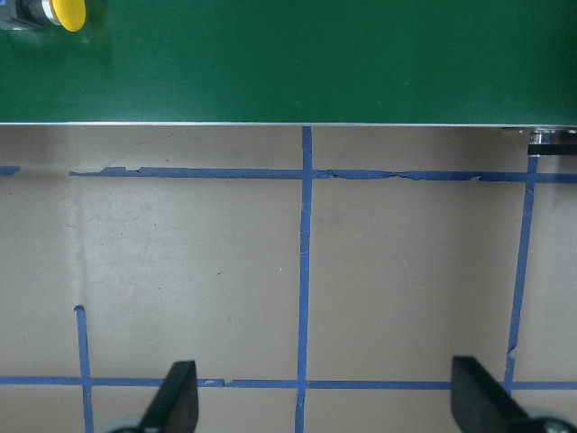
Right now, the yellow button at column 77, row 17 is 33.7 cm from the gripper tips.
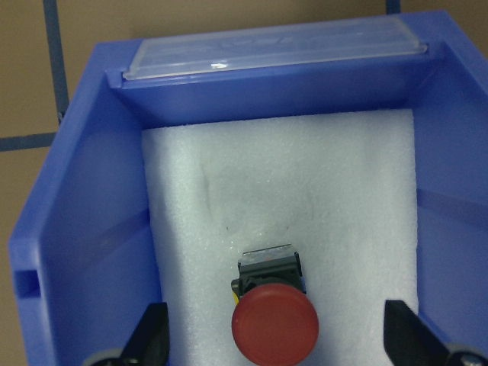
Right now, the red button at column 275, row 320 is 0.8 cm from the gripper tips.
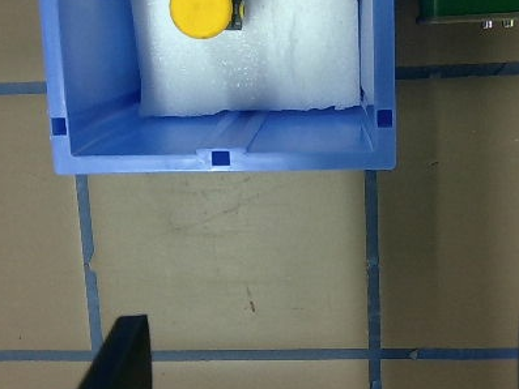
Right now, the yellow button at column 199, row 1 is 24.9 cm from the gripper tips.
